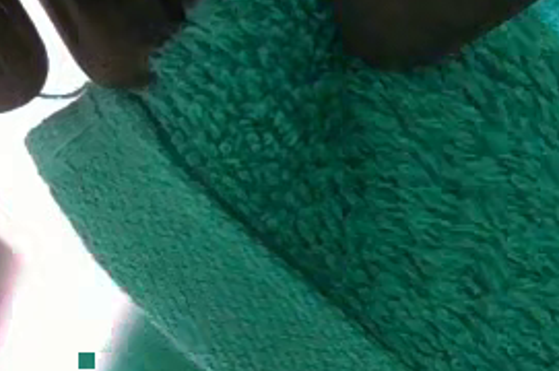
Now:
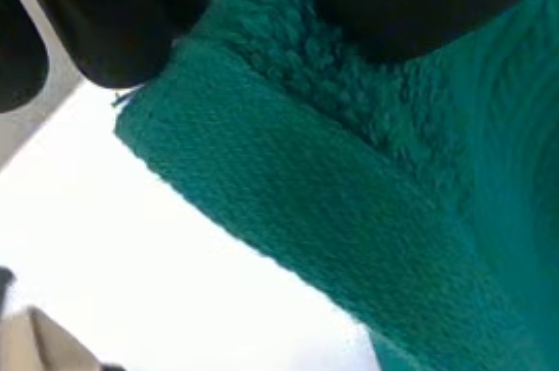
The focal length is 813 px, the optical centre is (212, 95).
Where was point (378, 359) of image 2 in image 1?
hidden
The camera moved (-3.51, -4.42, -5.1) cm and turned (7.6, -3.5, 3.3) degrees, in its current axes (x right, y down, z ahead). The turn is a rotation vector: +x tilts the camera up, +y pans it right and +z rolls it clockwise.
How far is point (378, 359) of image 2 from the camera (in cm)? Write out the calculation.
In image 1: hidden, so can't triangulate
Depth ≈ 31.5 cm
